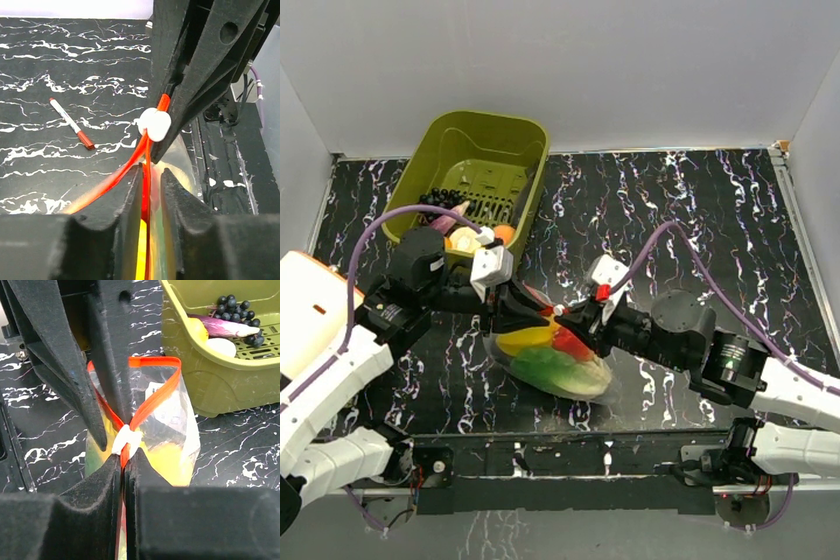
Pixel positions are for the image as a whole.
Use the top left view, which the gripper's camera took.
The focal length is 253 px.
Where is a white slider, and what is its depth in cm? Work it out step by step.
Location: (155, 124)
Opposite edges: (141, 115), (167, 131)
Apparent size = √((167 - 141)² + (131 - 115)²) = 31 px
True size ≈ 1.7 cm
Depth = focal length × true size / apparent size = 253 × 1.7 / 31 = 13.9 cm
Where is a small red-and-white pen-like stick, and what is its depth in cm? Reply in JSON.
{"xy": [71, 124], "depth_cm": 46.5}
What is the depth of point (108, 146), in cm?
45.1
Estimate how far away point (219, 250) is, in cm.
3.1
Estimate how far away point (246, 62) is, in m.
0.165
